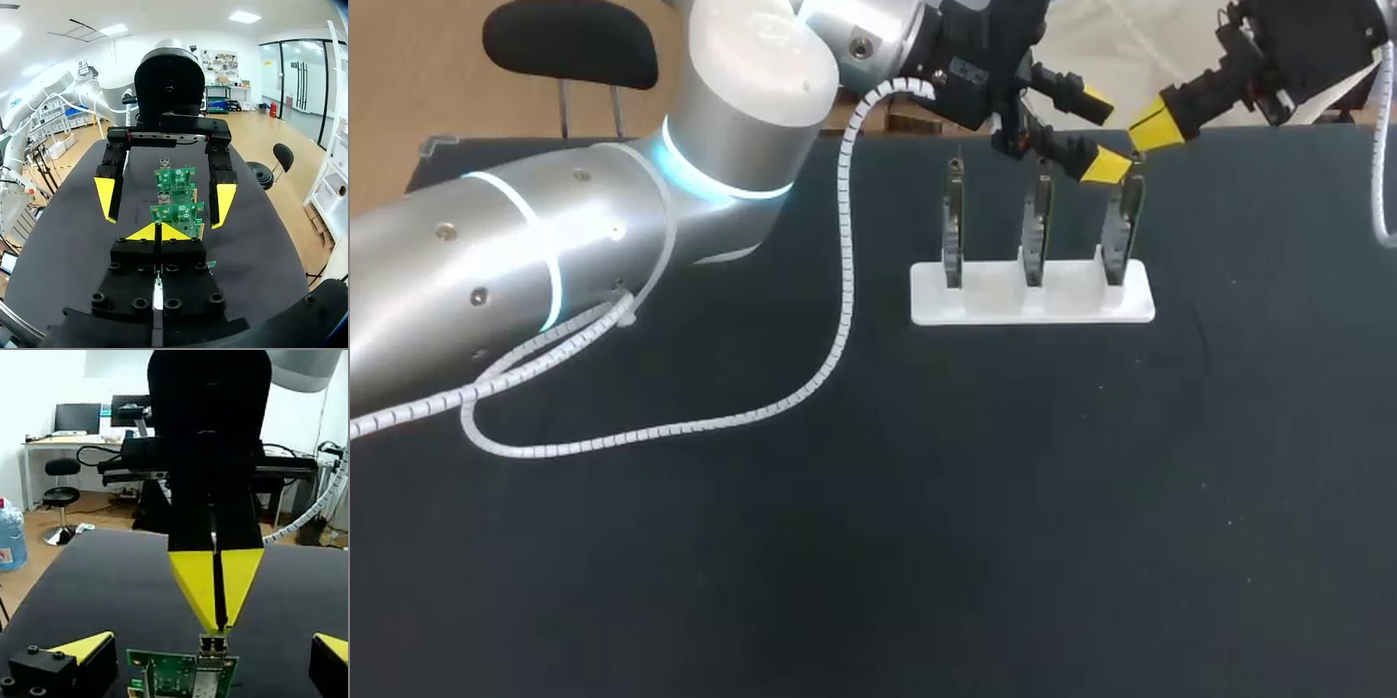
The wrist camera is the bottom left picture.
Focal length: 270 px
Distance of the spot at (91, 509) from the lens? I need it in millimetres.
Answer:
About 2753 mm.
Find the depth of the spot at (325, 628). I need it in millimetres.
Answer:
About 345 mm.
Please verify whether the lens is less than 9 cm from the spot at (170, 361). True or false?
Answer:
False.
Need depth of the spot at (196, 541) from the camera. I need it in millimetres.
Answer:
About 128 mm.
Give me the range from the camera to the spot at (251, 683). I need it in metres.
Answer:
About 0.267 m.
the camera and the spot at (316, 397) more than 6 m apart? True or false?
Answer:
False.
